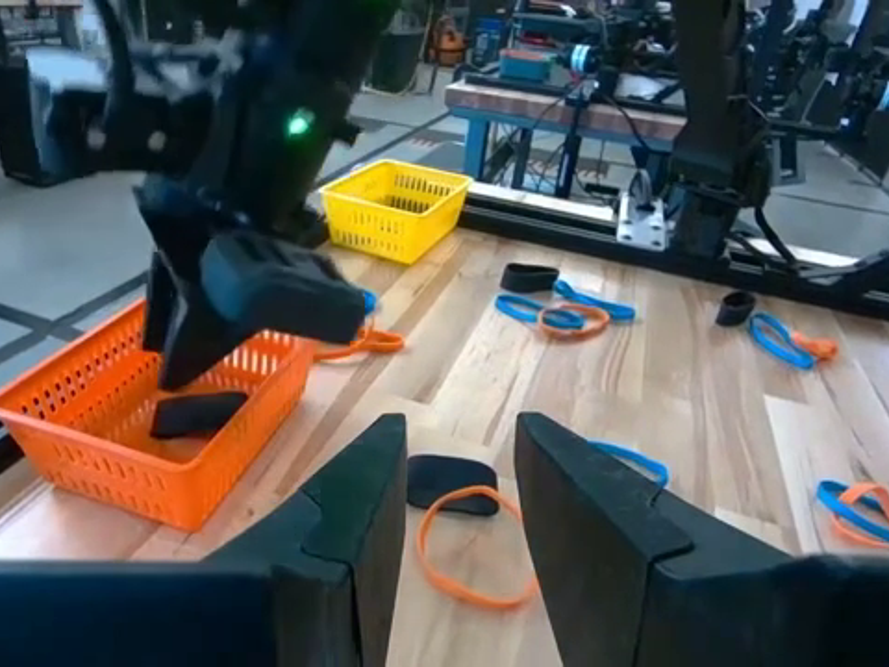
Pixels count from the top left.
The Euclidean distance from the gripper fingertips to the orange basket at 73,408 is 0.28m.
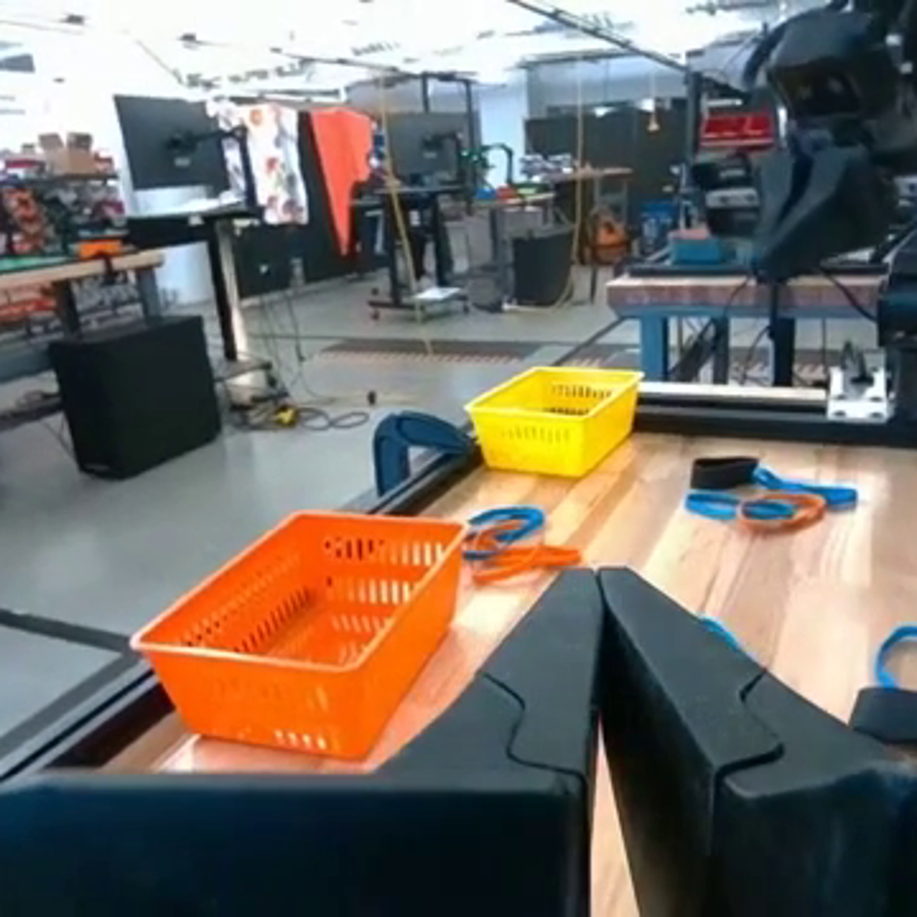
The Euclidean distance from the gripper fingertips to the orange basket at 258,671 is 0.29m.
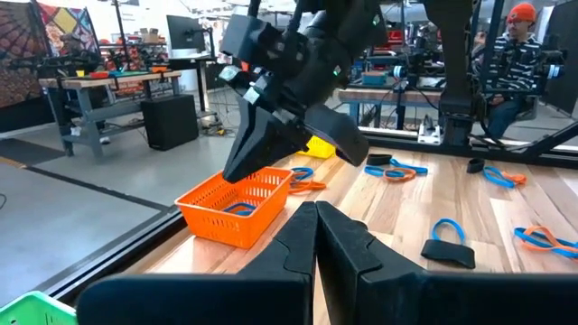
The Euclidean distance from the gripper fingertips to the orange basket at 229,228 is 0.27m.
